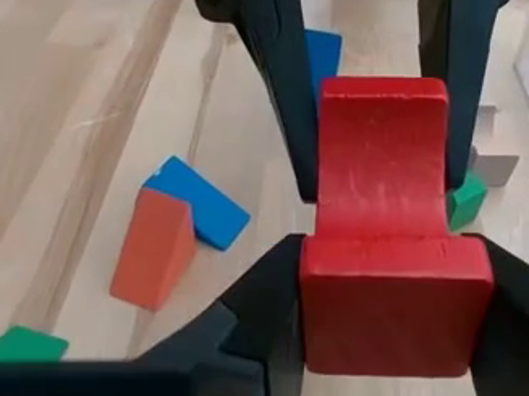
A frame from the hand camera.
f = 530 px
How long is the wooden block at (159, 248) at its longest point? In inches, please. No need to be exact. ~2in
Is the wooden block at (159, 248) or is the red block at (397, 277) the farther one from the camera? The wooden block
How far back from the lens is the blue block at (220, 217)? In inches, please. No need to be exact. ~12in
